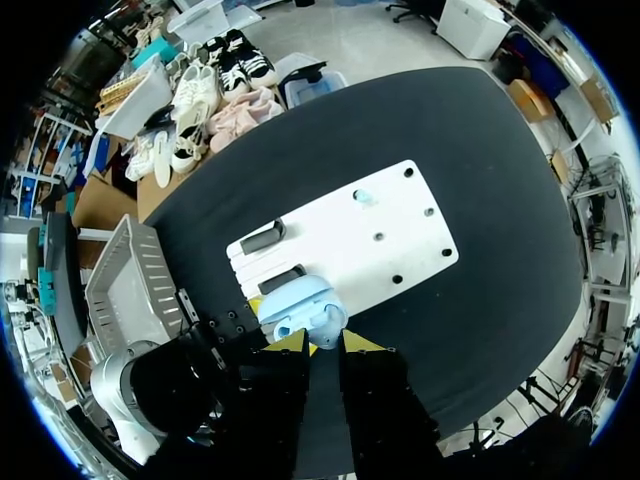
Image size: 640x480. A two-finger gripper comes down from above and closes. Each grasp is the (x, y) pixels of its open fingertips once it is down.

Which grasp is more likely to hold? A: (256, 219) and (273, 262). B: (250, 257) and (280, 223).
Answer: A

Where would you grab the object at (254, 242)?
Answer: [[262, 225], [274, 254]]

